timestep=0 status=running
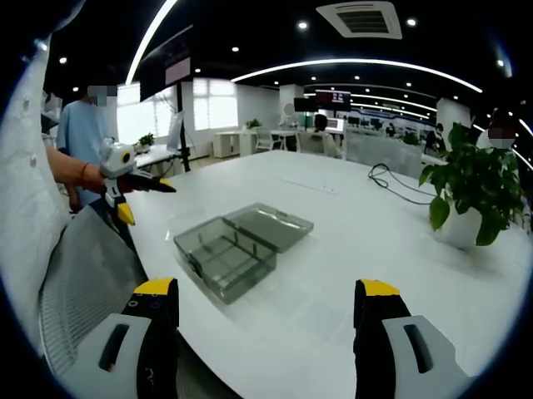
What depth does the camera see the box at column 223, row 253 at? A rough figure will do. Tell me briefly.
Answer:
Roughly 32 cm.
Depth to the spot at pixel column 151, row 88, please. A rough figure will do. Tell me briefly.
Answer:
Somewhere near 77 cm.
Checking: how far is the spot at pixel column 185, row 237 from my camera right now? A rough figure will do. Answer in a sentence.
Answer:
Its depth is about 31 cm.
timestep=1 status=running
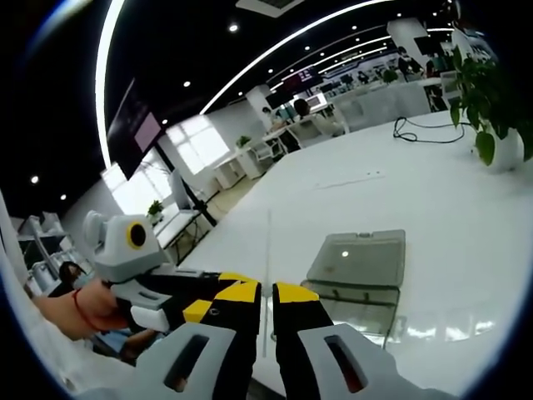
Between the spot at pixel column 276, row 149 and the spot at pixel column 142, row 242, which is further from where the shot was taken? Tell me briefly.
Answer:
the spot at pixel column 276, row 149
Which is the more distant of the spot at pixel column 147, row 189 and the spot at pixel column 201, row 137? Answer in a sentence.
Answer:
It would be the spot at pixel column 201, row 137.
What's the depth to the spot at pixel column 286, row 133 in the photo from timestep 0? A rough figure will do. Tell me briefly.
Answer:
Maybe 346 cm.
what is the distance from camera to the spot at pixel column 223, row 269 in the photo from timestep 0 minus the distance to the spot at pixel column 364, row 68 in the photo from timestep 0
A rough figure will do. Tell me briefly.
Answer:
Just about -296 cm.
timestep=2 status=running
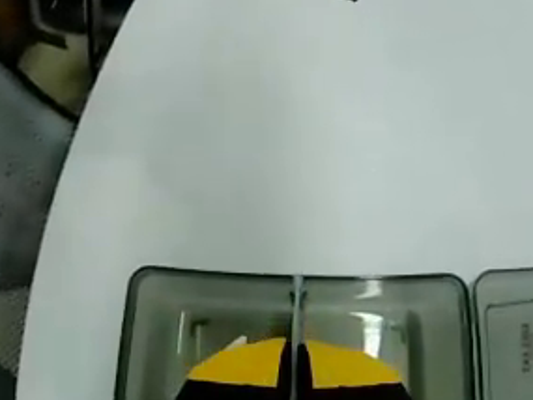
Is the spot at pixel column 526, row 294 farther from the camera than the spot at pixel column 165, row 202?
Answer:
No.
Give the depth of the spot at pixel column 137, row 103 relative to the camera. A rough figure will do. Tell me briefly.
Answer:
Looks like 22 cm.
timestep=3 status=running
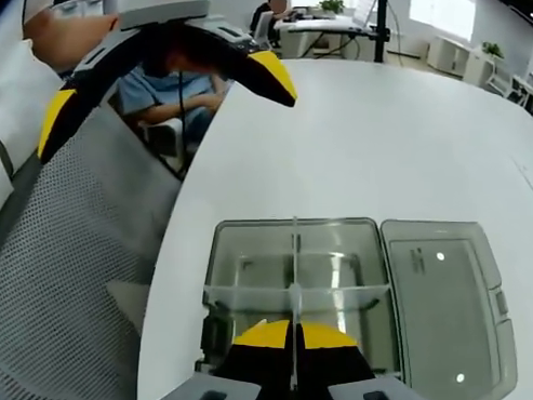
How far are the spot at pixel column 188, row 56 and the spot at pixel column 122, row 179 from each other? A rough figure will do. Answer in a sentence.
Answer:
That's roughly 13 cm.
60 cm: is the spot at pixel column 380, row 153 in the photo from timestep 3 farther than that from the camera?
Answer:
No.
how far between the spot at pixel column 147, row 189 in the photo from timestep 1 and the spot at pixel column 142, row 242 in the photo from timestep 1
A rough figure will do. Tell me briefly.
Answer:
About 495 cm.
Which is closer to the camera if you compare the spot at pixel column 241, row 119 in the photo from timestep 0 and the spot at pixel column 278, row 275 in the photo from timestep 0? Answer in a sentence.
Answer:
The spot at pixel column 278, row 275 in the photo from timestep 0 is the nearer one.
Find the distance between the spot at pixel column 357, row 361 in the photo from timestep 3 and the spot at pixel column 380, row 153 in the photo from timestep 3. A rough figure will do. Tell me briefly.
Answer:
~26 cm
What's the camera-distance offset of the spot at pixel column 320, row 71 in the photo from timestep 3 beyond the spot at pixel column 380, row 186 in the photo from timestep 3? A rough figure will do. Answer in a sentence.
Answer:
It's 27 cm deeper.
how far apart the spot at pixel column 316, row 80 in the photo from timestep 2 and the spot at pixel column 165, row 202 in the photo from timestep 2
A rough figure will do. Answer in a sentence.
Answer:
It comes to 11 cm.
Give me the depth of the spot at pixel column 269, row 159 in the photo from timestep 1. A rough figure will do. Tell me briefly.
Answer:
Looks like 390 cm.
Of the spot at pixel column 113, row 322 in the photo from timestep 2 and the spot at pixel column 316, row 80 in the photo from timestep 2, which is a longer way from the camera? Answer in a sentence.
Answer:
The spot at pixel column 316, row 80 in the photo from timestep 2 sits farther back.
